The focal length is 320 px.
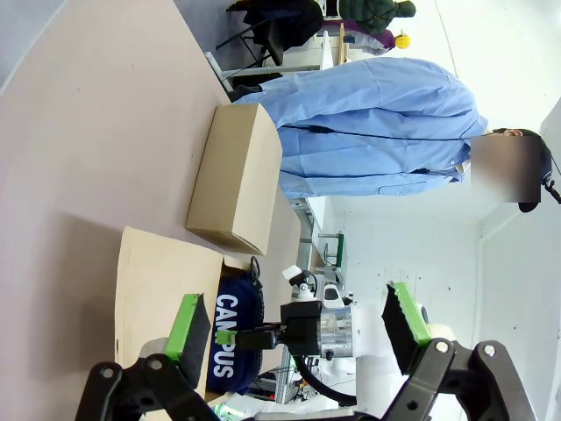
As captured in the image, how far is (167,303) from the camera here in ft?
1.078

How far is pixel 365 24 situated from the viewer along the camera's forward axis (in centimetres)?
200.3

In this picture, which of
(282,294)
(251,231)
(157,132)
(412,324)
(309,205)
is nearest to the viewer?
(412,324)

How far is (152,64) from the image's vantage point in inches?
15.14

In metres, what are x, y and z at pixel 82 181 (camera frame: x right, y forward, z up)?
(-0.215, 0.299, 0.037)

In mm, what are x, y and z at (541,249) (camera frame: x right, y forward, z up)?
(2065, 1902, -272)

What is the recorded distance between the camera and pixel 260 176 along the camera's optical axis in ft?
1.864

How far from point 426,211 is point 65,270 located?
3.703 meters

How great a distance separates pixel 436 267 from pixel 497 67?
2153 mm

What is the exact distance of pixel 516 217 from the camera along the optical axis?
94.63 inches

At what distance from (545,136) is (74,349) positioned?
10.416 feet

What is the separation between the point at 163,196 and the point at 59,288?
212 millimetres

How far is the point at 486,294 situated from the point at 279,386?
2241 mm

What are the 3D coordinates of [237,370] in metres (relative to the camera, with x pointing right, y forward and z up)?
(-0.073, 0.501, -0.268)

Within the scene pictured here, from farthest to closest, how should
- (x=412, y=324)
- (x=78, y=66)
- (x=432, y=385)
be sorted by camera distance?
1. (x=78, y=66)
2. (x=412, y=324)
3. (x=432, y=385)

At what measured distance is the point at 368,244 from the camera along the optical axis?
3590 millimetres

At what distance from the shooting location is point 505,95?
205.3cm

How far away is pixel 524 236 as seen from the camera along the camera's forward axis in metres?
2.198

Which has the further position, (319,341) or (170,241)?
(319,341)

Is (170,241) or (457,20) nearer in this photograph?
(170,241)

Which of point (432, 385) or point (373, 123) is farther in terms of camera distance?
point (373, 123)

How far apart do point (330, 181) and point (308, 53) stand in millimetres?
1869

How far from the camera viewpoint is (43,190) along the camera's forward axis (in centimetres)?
24.8
